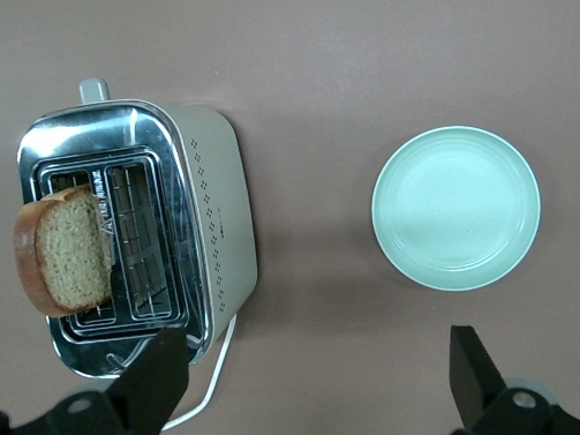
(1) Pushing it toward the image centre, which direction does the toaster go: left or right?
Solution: right
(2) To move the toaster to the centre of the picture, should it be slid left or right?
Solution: right
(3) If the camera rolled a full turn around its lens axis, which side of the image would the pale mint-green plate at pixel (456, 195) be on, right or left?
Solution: right
